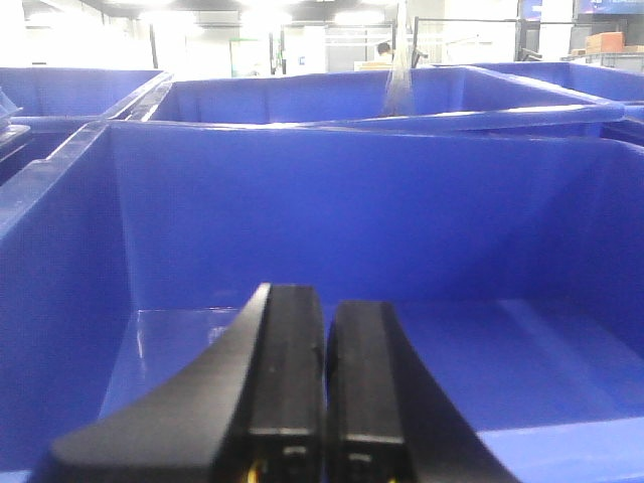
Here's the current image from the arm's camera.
Measured from the camera, the blue bin at (352,221) is 46 centimeters away.
The distance of the blue bin at (352,221) from pixel (199,418) is about 40 centimeters.
The estimated depth of pixel (569,392) from the camera is 40 centimeters.
The straight-line distance between pixel (502,318) and pixel (143,438) is 48 centimeters.
From where the picture was taken, pixel (143,98) is about 60 centimeters away.
